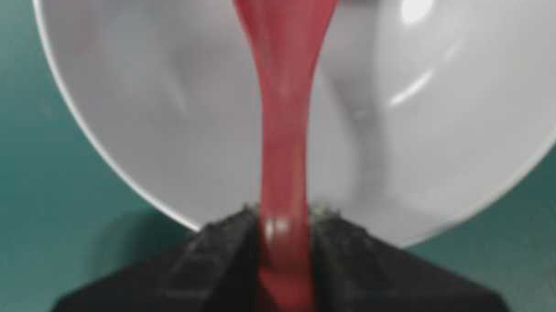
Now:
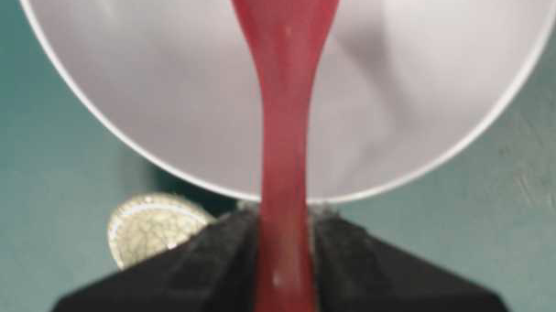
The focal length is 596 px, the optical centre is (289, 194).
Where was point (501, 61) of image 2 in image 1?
[547, 86]
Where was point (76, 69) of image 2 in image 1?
[79, 88]
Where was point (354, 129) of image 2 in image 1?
[380, 185]
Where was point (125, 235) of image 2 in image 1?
out of view
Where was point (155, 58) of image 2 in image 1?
[164, 104]
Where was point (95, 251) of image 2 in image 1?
out of view
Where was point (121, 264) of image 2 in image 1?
out of view
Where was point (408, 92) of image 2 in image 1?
[440, 144]
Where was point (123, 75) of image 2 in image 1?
[128, 109]
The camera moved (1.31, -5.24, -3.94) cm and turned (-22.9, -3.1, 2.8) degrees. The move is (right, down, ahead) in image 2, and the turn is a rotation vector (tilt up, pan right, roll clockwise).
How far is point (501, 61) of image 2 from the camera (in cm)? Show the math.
Same point in image 1: (547, 86)
Lens distortion: small
Without the rotation = (547, 86) rotated by (22.9, 3.1, -2.8) degrees = (625, -221)
Disparity in y = -221 - 61 = -282 px
Pixels from centre = -221 - 194 = -415 px
Depth = (focal length * move down - pixels from centre * move ahead) / disparity = (596 * (-5.24) - (-415) * (-3.94)) / (-282) = (-3123.04 - 1635.1) / (-282) = -4758.14 / (-282) = 16.9 cm
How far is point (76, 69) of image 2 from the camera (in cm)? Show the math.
Same point in image 1: (79, 88)
Lens distortion: small
Without the rotation = (79, 88) rotated by (22.9, 3.1, -2.8) degrees = (71, -175)
Disparity in y = -175 - 69 = -244 px
Pixels from centre = -175 - 194 = -369 px
Depth = (focal length * move down - pixels from centre * move ahead) / disparity = (596 * (-5.24) - (-369) * (-3.94)) / (-244) = (-3123.04 - 1453.86) / (-244) = -4576.9 / (-244) = 18.8 cm
